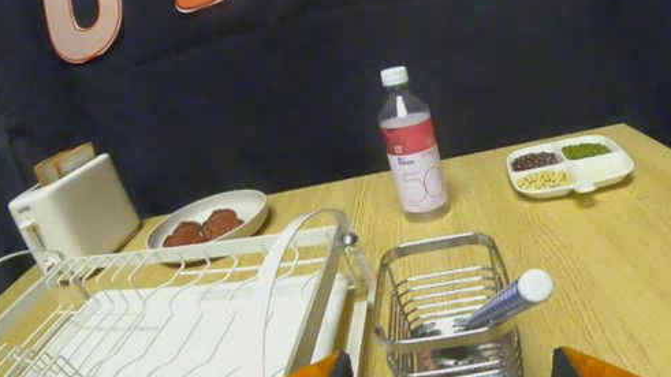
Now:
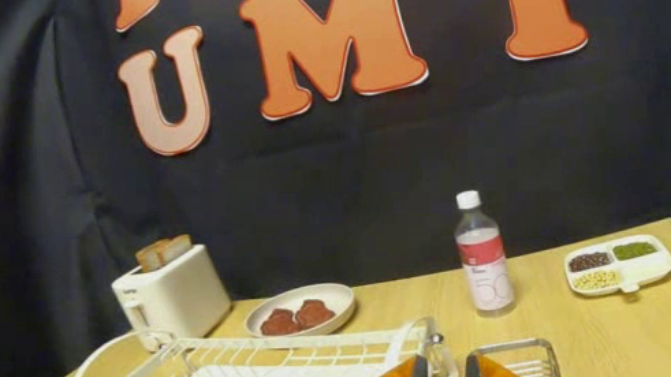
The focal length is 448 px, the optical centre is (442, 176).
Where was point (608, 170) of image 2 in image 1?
[555, 68]
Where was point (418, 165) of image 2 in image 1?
[344, 56]
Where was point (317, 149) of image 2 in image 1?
[233, 40]
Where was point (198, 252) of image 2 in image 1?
[101, 161]
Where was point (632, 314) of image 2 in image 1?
[587, 220]
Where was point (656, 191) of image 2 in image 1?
[610, 93]
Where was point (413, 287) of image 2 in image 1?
[336, 191]
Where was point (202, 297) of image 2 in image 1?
[105, 212]
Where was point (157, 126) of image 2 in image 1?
[69, 32]
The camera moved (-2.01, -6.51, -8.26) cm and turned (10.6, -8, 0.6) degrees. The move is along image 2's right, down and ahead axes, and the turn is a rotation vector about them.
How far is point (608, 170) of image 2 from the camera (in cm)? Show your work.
In image 1: (555, 68)
Lens distortion: too large to triangulate
Estimated depth ~ 79.1 cm
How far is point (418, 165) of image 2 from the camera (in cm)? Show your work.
In image 1: (344, 56)
Lens distortion: too large to triangulate
Estimated depth ~ 81.7 cm
